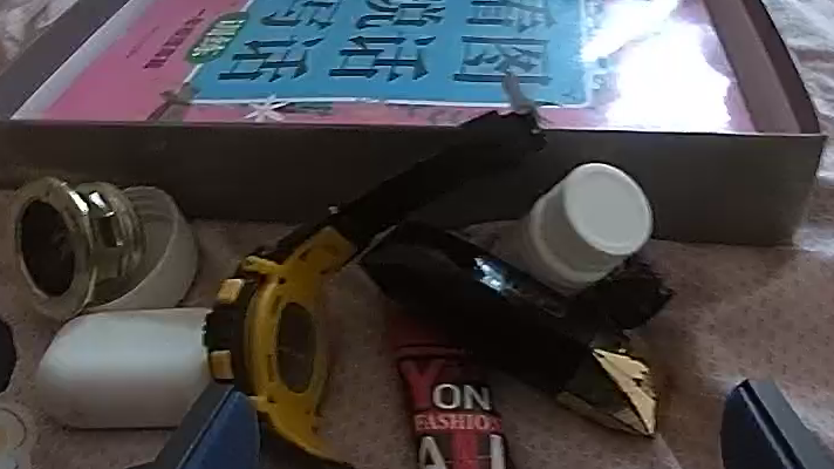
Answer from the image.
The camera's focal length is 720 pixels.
**Work out how long the white bottle at <589, 222> is. Reply in plain English.**
35 mm.

**Planning a pinch grasp on the white bottle at <589, 222>: how wide is it? Reply in plain English.**
It's about 25 mm across.

**How far away from the viewer does the box sit? Reply in plain English.**
Approximately 295 mm.

